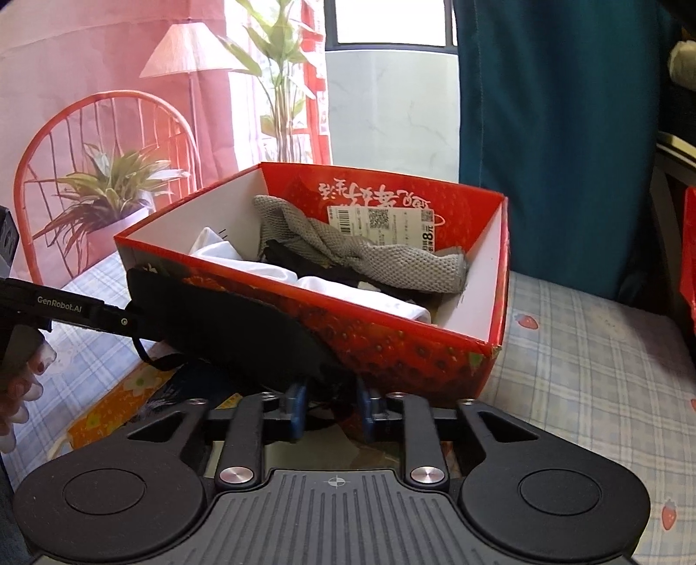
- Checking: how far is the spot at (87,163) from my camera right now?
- 16.1in
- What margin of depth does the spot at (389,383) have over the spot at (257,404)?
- 3.1in
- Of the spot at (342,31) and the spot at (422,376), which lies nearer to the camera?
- the spot at (422,376)
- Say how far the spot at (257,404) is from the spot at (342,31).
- 88.4in
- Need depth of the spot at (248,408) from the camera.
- 3.3in
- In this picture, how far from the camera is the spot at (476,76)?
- 12.3in
